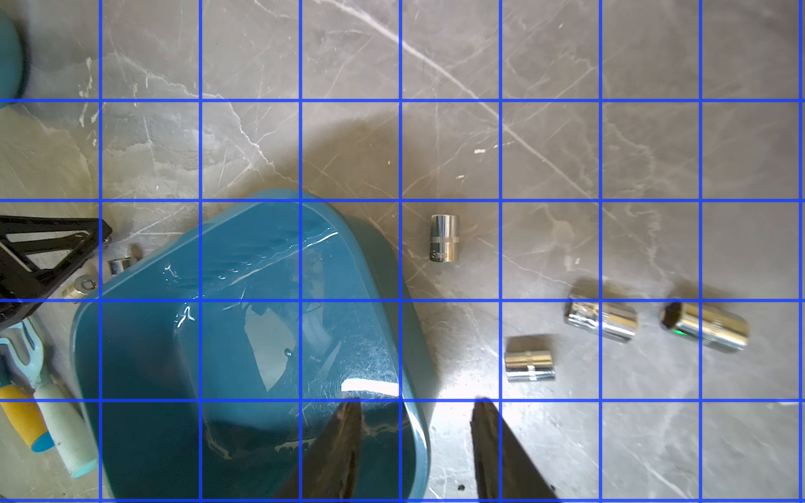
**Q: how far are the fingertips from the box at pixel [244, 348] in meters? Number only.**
0.193

